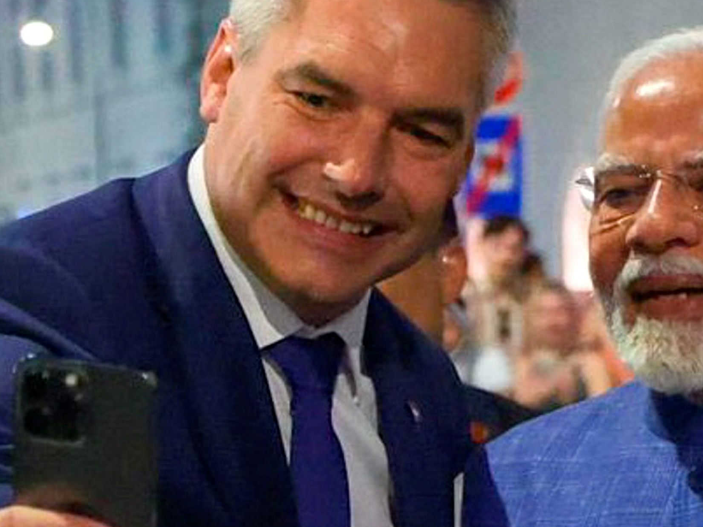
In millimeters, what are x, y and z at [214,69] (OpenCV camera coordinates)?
(-162, -230, 2765)

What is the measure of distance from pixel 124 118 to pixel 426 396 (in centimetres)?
4121

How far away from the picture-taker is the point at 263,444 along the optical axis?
2.53 metres

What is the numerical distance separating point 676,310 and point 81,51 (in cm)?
4458

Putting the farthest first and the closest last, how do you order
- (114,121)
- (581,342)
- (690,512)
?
(114,121)
(581,342)
(690,512)

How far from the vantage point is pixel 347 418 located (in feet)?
9.11

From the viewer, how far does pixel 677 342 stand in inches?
119

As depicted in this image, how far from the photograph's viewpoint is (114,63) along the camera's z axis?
44600 millimetres

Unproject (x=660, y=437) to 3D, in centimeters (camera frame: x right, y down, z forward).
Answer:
(42, 24, 317)

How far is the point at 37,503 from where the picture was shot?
1.74m

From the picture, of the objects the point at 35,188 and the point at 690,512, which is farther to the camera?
the point at 35,188

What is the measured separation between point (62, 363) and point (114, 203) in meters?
0.94

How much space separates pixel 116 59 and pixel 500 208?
33742 millimetres

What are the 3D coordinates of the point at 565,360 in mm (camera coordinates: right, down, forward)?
(799, 363, 8637)

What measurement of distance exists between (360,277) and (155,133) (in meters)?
39.3

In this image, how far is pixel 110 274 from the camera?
2559mm

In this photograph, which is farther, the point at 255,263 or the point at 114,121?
the point at 114,121

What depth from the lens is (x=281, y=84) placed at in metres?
2.58

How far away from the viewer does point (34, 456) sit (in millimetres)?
1740

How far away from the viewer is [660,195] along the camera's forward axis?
3.01m

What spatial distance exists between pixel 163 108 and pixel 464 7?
38.7m

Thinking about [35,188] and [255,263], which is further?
[35,188]

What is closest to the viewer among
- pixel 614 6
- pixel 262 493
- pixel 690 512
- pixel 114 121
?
pixel 262 493
